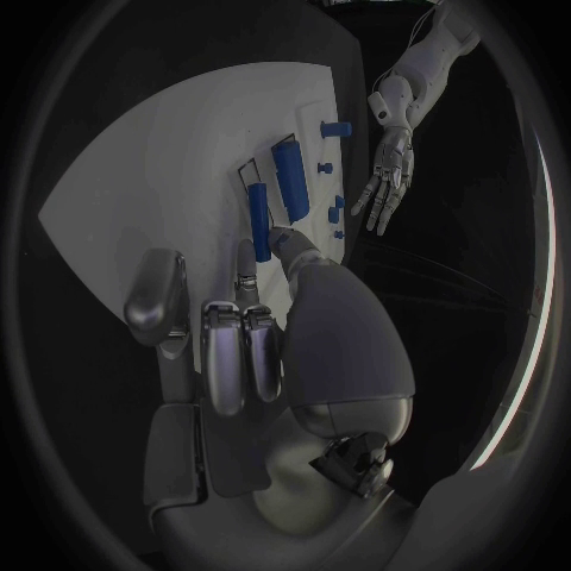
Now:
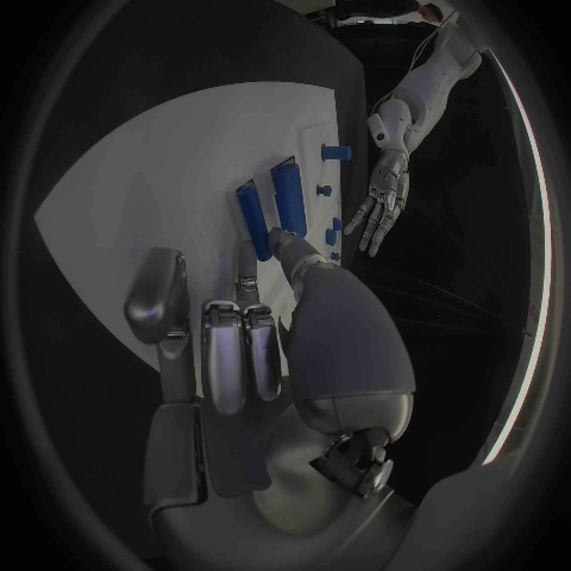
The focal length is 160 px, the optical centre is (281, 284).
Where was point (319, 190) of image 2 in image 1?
[320, 168]
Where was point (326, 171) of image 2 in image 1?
[326, 149]
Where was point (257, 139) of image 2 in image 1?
[255, 119]
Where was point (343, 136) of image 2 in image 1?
[342, 112]
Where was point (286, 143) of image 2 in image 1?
[285, 122]
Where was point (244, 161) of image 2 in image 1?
[243, 141]
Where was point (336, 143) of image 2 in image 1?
[335, 119]
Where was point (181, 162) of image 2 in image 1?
[180, 146]
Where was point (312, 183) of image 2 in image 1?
[313, 161]
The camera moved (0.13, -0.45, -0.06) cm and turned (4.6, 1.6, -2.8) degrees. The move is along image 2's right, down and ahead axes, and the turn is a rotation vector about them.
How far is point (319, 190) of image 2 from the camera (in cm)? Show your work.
In image 1: (320, 168)
Lens distortion: too large to triangulate
Depth ≈ 21.8 cm
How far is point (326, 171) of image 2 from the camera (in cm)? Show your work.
In image 1: (326, 149)
Lens distortion: too large to triangulate
Depth ≈ 24.0 cm
